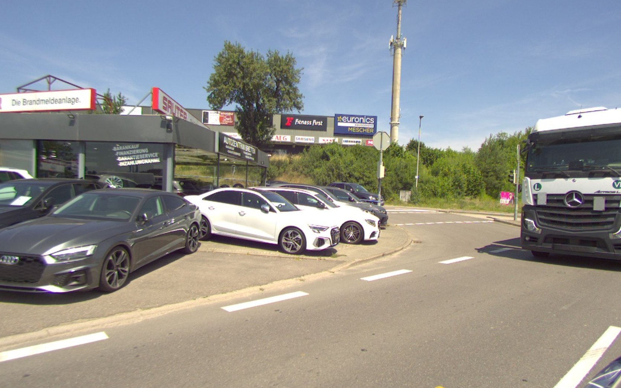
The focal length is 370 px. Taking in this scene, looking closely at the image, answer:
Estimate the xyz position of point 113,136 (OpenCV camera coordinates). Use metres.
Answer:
(-5.78, -1.63, 10.75)

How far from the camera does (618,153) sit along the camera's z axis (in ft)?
31.0

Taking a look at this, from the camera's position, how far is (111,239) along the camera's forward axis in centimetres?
528

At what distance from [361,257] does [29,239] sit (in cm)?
662

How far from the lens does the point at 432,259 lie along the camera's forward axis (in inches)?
376

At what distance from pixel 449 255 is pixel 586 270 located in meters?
3.00

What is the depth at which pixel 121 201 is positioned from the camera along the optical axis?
26.2 ft

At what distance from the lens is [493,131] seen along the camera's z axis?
50.2 m

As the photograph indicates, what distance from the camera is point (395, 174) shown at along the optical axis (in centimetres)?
3888

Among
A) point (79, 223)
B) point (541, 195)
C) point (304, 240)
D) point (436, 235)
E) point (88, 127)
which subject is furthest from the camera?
point (436, 235)

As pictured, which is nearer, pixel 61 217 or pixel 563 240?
pixel 61 217

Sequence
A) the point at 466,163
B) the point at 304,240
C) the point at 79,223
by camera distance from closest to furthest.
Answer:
1. the point at 79,223
2. the point at 304,240
3. the point at 466,163

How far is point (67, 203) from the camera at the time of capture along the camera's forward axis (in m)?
6.42

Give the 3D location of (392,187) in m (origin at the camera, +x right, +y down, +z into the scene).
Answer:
(8.52, -0.62, 38.19)

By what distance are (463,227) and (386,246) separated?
8.81 meters

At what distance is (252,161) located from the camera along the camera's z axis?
687 inches

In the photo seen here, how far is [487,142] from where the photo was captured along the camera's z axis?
50.2 metres

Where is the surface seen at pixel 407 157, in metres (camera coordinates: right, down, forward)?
(10.96, -4.02, 42.10)

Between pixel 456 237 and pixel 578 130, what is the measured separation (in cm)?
645

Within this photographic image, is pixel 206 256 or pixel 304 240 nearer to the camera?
pixel 206 256

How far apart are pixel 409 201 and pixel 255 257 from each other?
103 feet

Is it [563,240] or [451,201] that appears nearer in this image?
[563,240]

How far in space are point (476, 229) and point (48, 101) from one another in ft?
61.4
